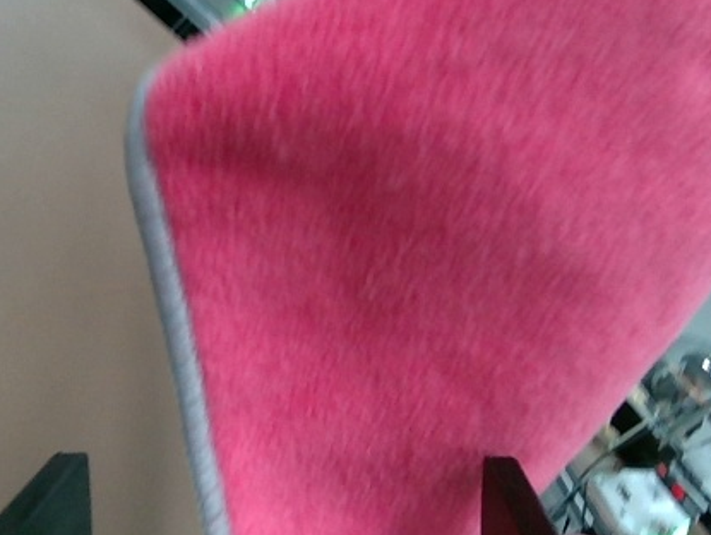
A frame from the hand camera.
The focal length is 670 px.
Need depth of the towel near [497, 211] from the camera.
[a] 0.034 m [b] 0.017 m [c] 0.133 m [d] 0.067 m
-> [c] 0.133 m
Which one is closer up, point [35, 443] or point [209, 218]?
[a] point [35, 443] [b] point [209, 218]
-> [b] point [209, 218]
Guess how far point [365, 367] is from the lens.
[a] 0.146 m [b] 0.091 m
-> [a] 0.146 m
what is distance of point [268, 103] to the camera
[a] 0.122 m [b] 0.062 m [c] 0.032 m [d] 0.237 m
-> [a] 0.122 m
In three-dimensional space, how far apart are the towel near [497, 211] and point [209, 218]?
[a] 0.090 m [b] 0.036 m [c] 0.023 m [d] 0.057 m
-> [d] 0.057 m
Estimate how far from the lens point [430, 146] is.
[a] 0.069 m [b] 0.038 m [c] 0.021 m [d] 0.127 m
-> [d] 0.127 m
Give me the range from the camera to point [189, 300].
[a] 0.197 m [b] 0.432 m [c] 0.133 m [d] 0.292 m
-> [c] 0.133 m
